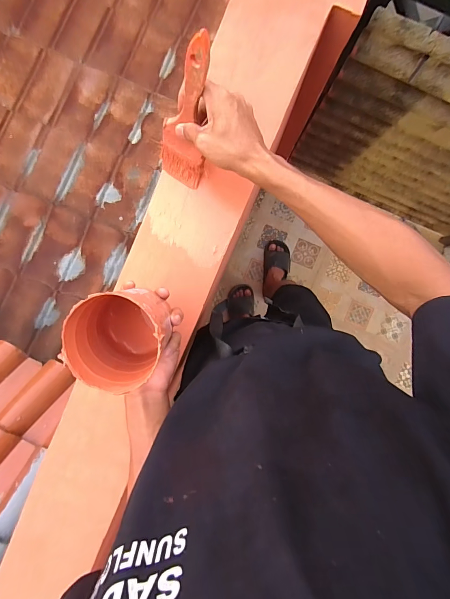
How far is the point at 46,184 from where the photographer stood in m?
1.638

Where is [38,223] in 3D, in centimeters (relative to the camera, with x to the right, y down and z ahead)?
(-92.3, -38.2, 162.0)

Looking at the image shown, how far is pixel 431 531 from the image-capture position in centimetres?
17.5

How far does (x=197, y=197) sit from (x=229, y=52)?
0.215m

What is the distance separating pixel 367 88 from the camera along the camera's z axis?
2.341 ft

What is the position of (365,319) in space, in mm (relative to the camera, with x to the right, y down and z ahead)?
(630, 88, 1432)

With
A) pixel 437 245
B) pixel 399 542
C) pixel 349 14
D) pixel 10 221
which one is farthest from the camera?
pixel 10 221

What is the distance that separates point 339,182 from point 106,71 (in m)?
1.401

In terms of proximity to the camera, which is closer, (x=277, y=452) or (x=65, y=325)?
(x=277, y=452)

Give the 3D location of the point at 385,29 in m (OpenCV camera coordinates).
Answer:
(0.289, -0.486, 0.548)

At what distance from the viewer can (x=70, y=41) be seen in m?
1.700

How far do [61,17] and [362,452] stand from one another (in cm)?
240.4

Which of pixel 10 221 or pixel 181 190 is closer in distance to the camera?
pixel 181 190

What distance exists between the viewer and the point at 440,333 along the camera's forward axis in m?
0.271

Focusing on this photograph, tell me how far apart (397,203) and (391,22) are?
876 millimetres

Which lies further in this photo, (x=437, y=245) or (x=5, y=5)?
(x=5, y=5)

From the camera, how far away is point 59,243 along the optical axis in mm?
1626

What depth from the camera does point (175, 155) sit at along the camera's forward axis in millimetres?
452

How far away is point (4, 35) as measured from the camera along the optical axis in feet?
5.587

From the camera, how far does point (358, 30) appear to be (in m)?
0.567

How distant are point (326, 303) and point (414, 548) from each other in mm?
1353

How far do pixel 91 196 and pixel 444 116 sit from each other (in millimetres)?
1546

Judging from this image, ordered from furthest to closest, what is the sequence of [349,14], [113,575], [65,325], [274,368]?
[349,14] → [274,368] → [65,325] → [113,575]
